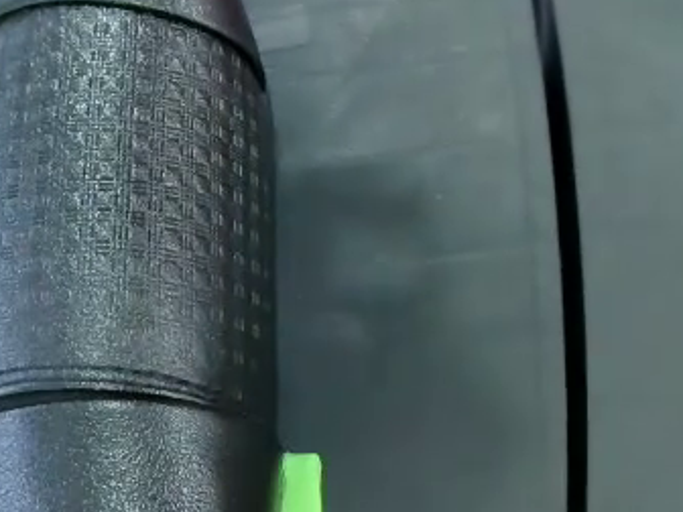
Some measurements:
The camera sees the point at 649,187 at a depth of 248 mm.
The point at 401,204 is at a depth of 248 mm.
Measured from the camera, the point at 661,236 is 251 mm away.
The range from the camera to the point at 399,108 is 243 mm.
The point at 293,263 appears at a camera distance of 252 mm.
